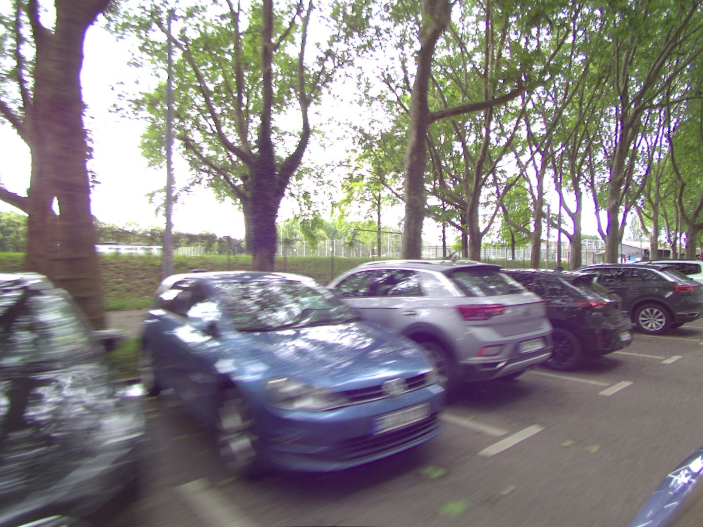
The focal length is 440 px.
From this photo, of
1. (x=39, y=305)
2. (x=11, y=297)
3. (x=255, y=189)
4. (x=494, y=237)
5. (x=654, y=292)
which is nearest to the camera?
(x=11, y=297)

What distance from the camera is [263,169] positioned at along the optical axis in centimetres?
1578

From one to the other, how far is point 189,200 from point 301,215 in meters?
8.81

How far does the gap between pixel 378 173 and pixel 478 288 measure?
20.4 m

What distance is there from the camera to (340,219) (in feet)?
128

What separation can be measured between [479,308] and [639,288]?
24.9 feet

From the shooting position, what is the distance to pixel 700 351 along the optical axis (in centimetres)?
748

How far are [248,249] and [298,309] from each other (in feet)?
41.1

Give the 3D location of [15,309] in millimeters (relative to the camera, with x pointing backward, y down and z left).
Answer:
(-3308, 346, 2642)

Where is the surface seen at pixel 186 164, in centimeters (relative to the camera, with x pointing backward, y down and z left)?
(-3327, -744, 1288)

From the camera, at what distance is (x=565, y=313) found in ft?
21.1

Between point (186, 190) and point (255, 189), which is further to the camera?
point (186, 190)

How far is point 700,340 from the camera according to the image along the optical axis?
865cm

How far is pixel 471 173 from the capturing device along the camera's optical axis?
2728 centimetres

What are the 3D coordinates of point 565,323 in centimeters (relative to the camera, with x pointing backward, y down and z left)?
(-647, 84, -308)

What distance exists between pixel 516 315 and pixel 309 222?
3085 centimetres

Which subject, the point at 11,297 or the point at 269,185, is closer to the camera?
the point at 11,297

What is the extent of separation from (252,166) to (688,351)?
44.2 feet

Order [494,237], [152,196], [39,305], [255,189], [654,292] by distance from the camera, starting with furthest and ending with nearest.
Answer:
[494,237]
[152,196]
[255,189]
[654,292]
[39,305]

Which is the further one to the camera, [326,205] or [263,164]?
[326,205]

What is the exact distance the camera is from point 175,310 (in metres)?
4.64

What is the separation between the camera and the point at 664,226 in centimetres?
5885

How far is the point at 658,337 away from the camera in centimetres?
899
